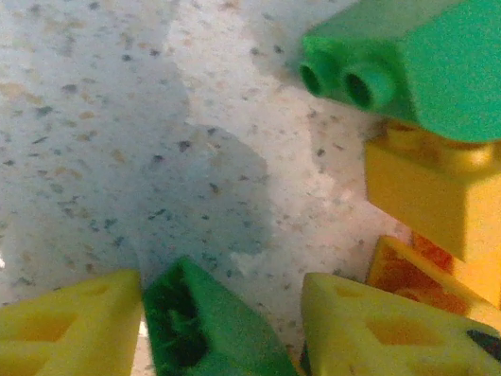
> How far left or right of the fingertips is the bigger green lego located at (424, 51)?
Right 32 millimetres.
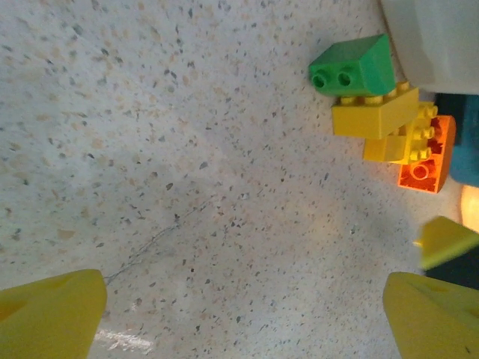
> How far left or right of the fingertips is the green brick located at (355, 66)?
Right 55 millimetres.
